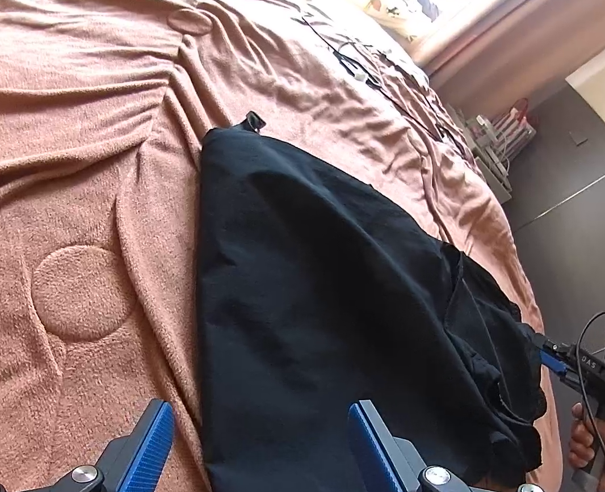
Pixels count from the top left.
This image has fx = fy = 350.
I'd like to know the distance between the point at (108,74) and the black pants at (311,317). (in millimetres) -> The distance is about 252 mm.
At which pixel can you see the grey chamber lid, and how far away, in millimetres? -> No grey chamber lid in view, so I can't say.
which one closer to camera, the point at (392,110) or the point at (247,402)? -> The point at (247,402) is closer to the camera.
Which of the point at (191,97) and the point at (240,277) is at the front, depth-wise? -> Going with the point at (240,277).
